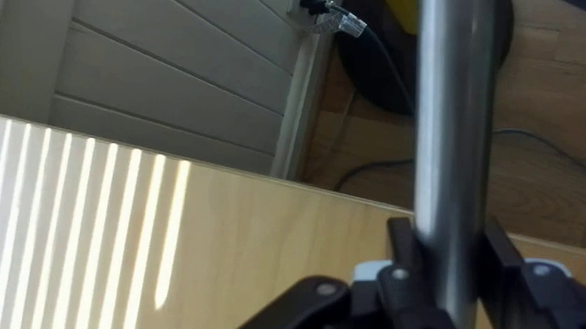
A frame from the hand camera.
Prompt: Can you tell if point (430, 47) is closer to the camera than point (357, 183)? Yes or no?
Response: Yes.

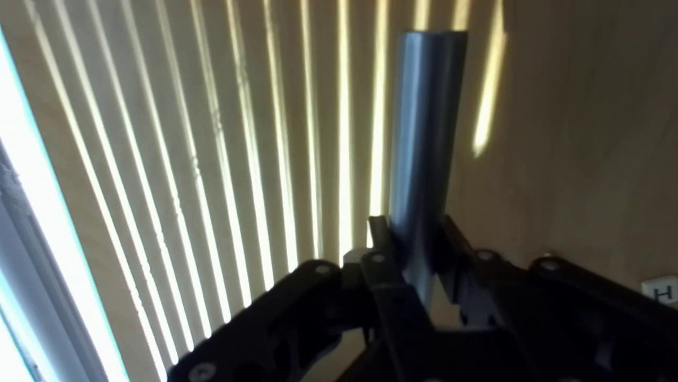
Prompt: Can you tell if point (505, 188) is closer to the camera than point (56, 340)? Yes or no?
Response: Yes.

